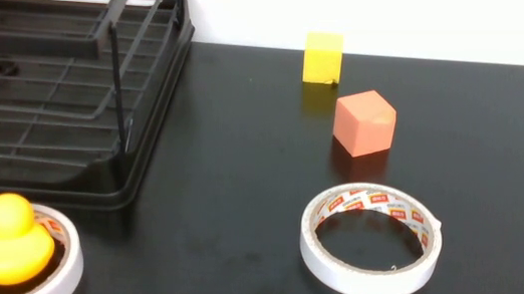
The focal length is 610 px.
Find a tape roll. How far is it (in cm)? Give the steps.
Pixel: (361, 284)
Edge pixels: (301, 224), (436, 258)
Size in pixels = √((436 - 301)² + (258 - 224)²) = 139 px
Physical size ≈ 9.0 cm
Distance = focal length × physical size / size in pixels = 610 × 9.0 / 139 = 39.5 cm
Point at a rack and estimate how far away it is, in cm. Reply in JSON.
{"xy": [73, 66], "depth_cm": 55.7}
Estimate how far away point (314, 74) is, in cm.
58.4
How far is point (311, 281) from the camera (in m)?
0.39
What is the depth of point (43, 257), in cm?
37.9
